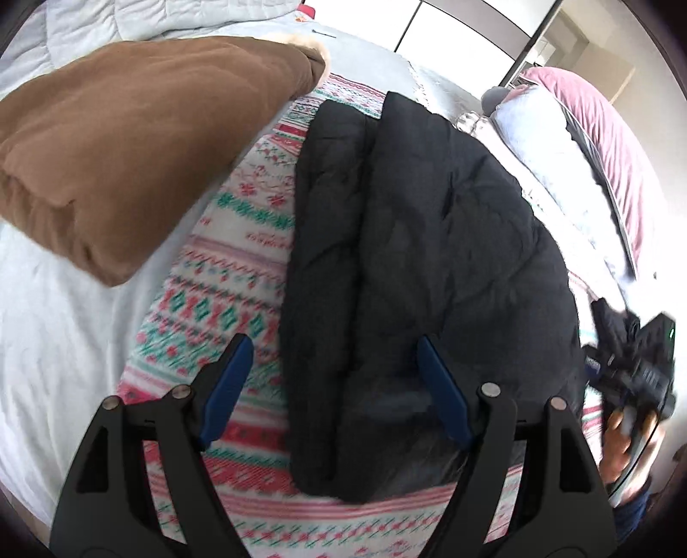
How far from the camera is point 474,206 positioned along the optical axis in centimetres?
14.6

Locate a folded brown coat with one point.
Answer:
(128, 145)

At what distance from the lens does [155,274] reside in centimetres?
16.8

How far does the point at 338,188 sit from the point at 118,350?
0.621 ft

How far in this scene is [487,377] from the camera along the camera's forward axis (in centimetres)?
10.5

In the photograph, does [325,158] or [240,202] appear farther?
[240,202]

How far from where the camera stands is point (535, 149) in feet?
1.44

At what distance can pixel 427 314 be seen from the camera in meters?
0.11

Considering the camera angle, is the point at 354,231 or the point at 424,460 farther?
the point at 354,231

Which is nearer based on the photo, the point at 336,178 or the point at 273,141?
the point at 336,178

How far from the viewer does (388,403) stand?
0.324 feet

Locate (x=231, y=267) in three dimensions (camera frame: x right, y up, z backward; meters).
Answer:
(-0.076, 0.004, -0.188)

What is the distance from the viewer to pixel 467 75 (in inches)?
56.79

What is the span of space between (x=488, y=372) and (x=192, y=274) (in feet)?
0.65

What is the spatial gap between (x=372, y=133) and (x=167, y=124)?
0.533 ft

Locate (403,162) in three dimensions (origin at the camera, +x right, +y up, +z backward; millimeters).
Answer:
(41, 66, -144)

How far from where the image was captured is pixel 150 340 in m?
0.14

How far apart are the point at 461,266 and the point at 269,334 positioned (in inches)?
4.98

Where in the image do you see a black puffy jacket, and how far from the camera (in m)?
(429, 240), 0.127 m
